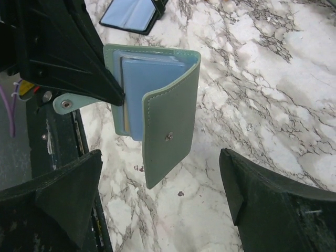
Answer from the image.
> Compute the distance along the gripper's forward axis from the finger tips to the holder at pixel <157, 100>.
Looks like 1.3 centimetres.
